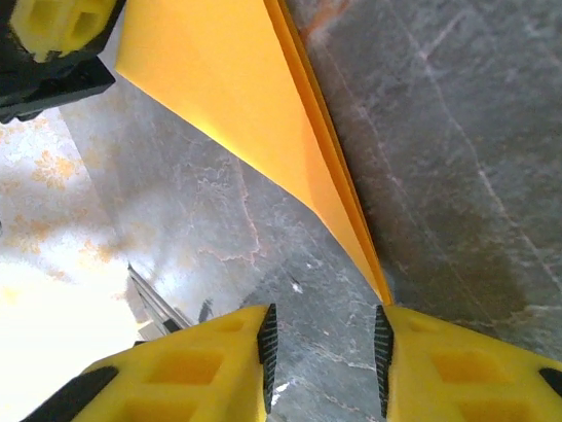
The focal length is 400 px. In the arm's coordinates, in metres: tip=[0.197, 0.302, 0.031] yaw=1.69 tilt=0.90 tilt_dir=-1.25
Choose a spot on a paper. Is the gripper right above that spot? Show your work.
Paper: pixel (219, 65)
Spot straight below the gripper: (374, 290)
Offset right in the picture ≈ -0.055 m
Offset up in the picture ≈ 0.045 m
Picture right, in the arm's axes = (cos(yaw), sin(yaw)) = (cos(1.69), sin(1.69)) = (-0.119, 0.993)
Picture up, in the arm's axes = (-sin(yaw), cos(yaw)) = (-0.993, -0.119)
Move = offset right × picture right + offset up × picture up = -0.055 × (-0.119, 0.993) + 0.045 × (-0.993, -0.119) = (-0.038, -0.060) m
Target = tip + move = (0.197, 0.302) + (-0.038, -0.060) = (0.159, 0.242) m
Length of the move = √((-0.038)² + (-0.060)²) = 0.071 m
Lined up (within 0.02 m)? 0.071 ≥ 0.02, so no
